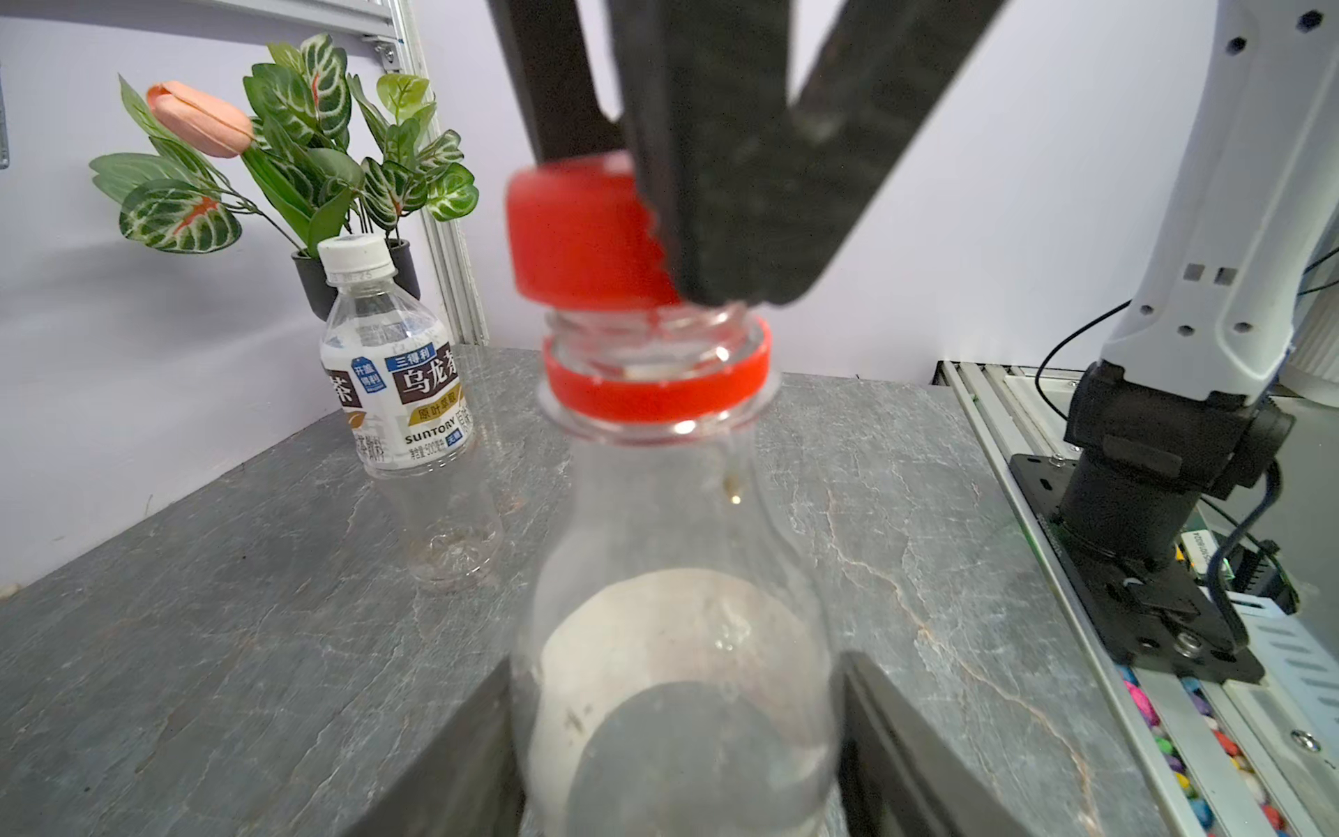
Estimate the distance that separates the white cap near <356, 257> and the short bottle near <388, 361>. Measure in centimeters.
They're about 5.1 cm apart.
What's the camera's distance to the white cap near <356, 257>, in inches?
It's roughly 9.4 in from the lens.
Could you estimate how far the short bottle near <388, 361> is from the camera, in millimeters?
Close to 249 mm.
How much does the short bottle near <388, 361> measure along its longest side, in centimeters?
It comes to about 21.7 cm.
